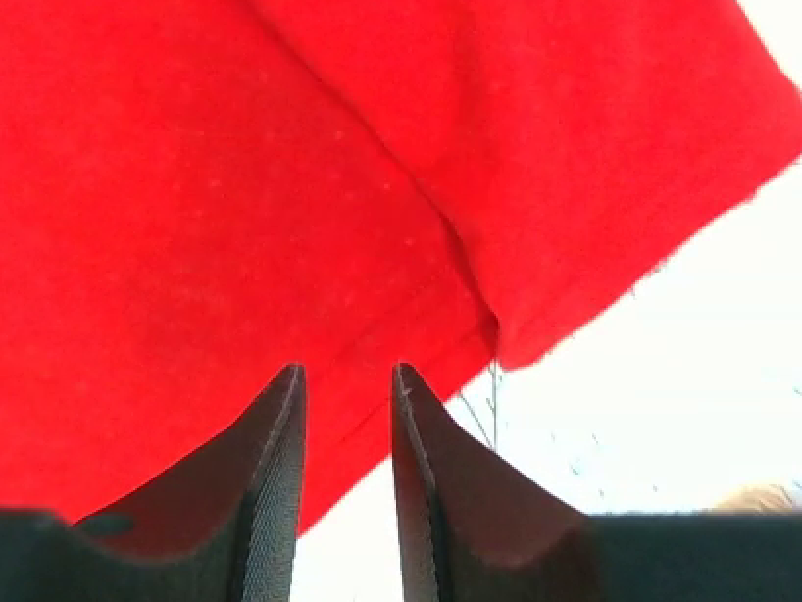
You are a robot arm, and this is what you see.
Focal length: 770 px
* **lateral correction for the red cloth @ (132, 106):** Left
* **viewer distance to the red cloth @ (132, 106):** 20.1 cm
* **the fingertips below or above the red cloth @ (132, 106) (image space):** Below
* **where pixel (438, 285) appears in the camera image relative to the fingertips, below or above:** Above
